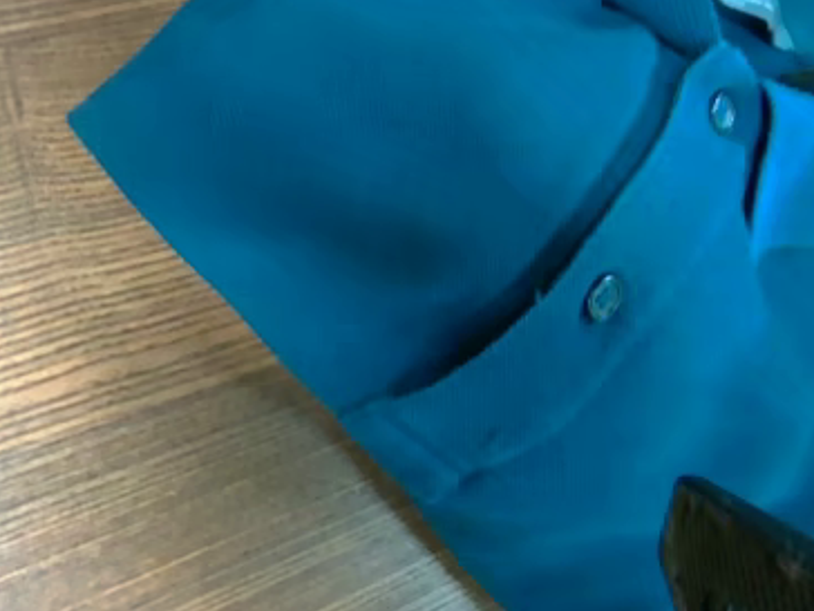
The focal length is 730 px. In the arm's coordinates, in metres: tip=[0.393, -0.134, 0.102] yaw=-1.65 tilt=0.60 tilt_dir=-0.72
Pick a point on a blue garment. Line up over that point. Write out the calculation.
Blue garment: at (387, 119)
Spot straight below the gripper: (154, 378)
Offset right in the picture ~ 0.049 m
Offset up in the picture ~ 0.069 m
Picture right, in the arm's axes = (cos(yaw), sin(yaw)) = (cos(-1.65), sin(-1.65)) = (-0.079, -0.997)
Picture up, in the arm's axes = (-sin(yaw), cos(yaw)) = (0.997, -0.079)
Move = offset right * picture right + offset up * picture up = 0.049 * (-0.079, -0.997) + 0.069 * (0.997, -0.079) = (0.065, -0.054) m
New position = tip + move = (0.393, -0.134) + (0.065, -0.054) = (0.458, -0.188) m
Length of the move = sqrt(0.065**2 + (-0.054)**2) = 0.085 m
Lined up already (within 0.02 m)? 0.085 >= 0.02, so no
